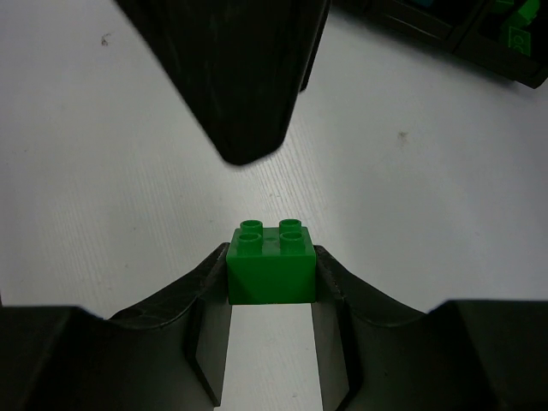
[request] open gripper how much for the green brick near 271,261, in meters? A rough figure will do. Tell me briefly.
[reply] The real width of the green brick near 271,261 is roughly 0.03 meters.
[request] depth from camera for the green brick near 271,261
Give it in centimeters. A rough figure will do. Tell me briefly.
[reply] The camera sees the green brick near 271,261 at a depth of 12 centimeters.
